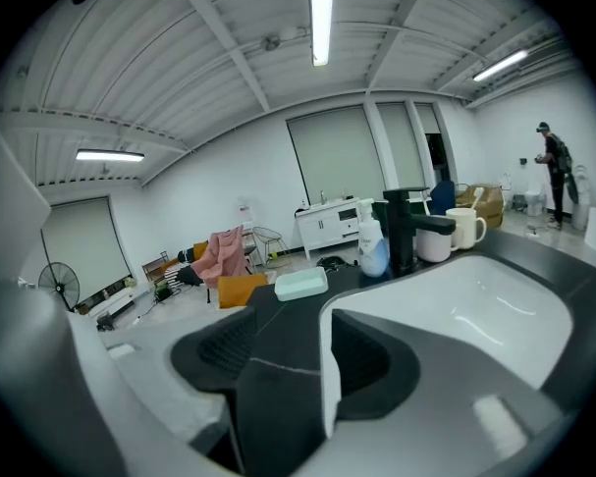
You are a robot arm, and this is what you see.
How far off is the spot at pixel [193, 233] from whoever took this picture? Somewhere near 297.2 centimeters.
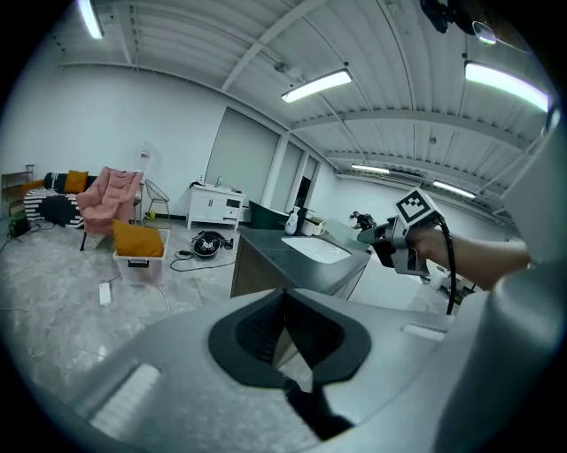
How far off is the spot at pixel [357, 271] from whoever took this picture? Somewhere near 60.8 centimeters.
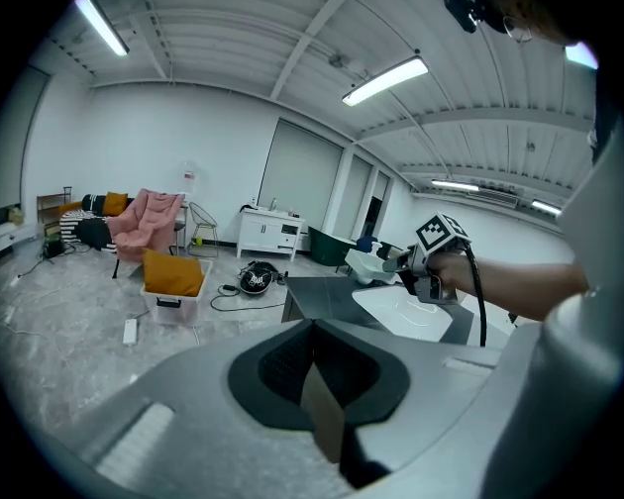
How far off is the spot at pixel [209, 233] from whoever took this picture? Somewhere near 229.9 centimeters.
